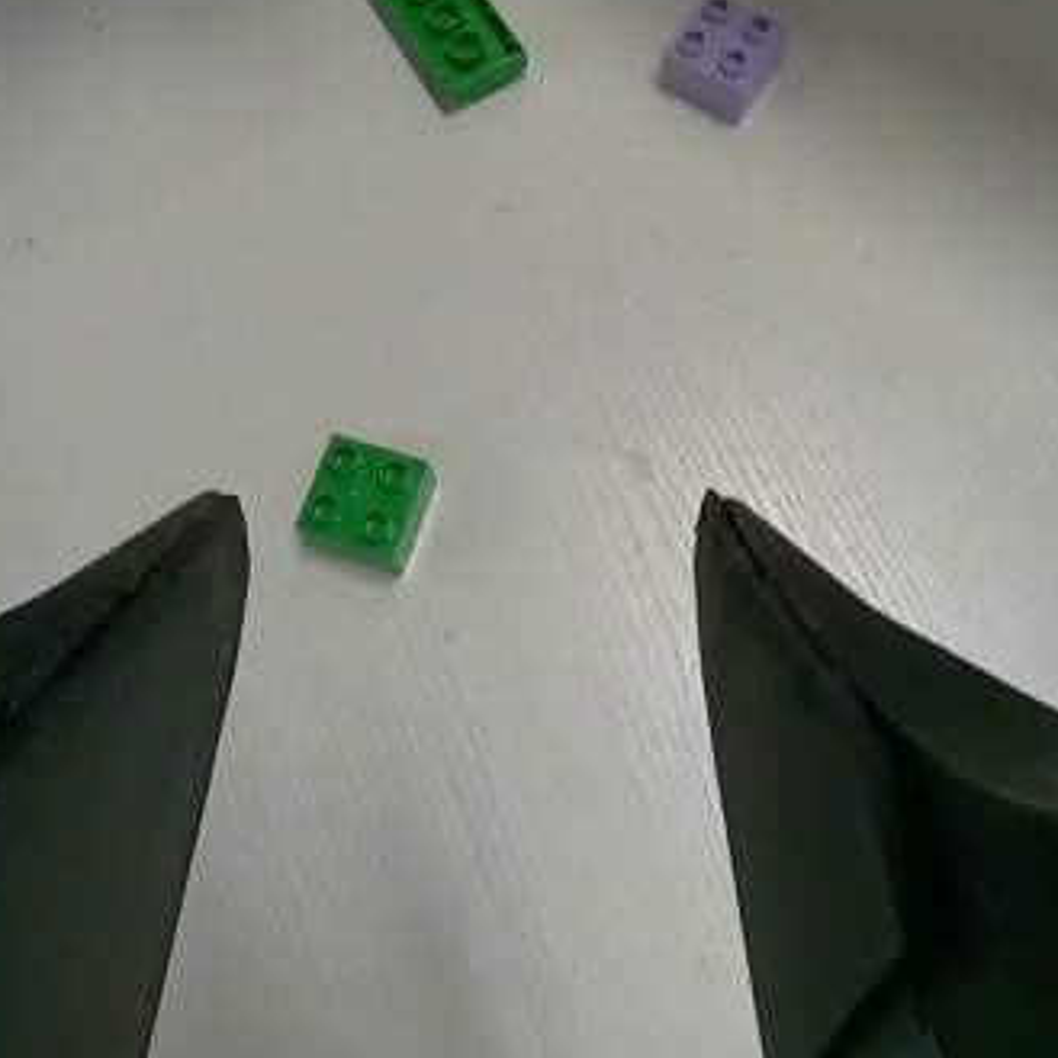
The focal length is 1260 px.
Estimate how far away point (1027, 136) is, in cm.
42.4
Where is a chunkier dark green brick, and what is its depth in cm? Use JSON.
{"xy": [445, 20], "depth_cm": 45.1}
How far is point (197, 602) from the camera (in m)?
0.13
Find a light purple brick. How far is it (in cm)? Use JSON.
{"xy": [725, 53], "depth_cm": 41.8}
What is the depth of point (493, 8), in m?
0.44
